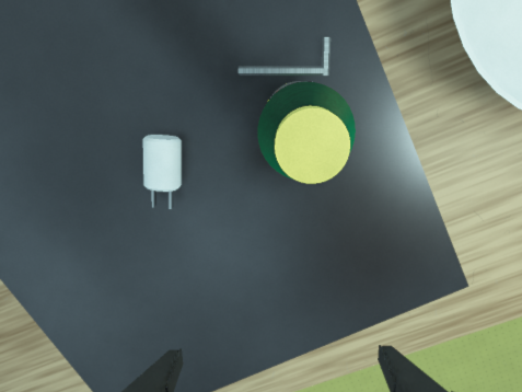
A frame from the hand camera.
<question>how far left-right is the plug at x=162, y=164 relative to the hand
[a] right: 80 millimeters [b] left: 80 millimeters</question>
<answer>b</answer>
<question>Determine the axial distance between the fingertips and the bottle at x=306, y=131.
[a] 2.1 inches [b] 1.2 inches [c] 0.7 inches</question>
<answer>b</answer>
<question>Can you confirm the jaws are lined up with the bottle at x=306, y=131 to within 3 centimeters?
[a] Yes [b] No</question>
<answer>b</answer>
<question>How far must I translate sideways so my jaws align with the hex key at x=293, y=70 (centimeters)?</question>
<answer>right: 1.1 centimeters</answer>
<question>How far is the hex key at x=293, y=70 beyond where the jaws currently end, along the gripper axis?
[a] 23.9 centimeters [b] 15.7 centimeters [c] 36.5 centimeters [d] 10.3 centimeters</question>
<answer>b</answer>
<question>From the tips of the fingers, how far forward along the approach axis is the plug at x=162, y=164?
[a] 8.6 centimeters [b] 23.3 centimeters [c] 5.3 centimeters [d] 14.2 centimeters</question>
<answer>d</answer>
